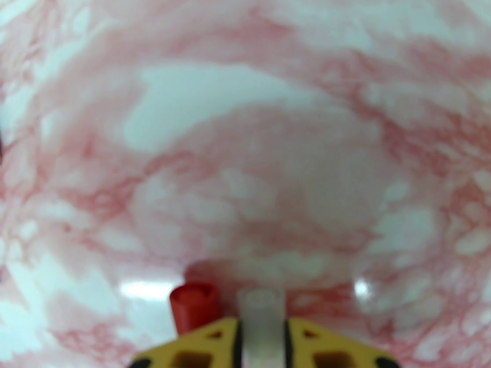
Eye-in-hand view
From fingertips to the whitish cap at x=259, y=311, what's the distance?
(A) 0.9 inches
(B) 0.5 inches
B
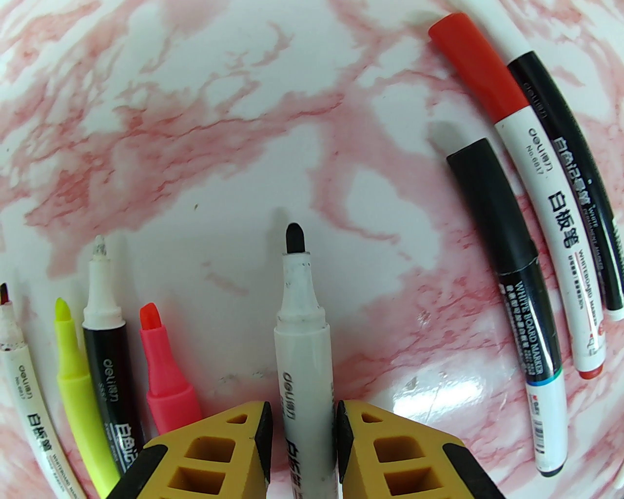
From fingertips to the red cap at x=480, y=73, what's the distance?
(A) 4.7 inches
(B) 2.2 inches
A
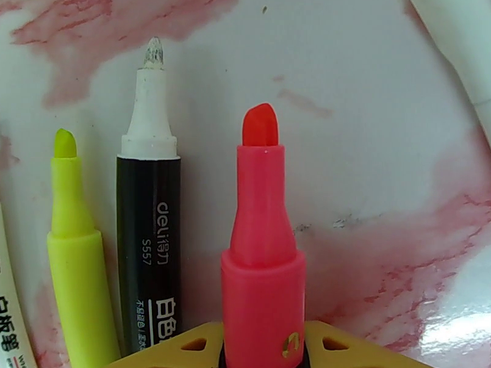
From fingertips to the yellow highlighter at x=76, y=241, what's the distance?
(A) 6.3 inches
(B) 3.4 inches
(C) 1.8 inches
C
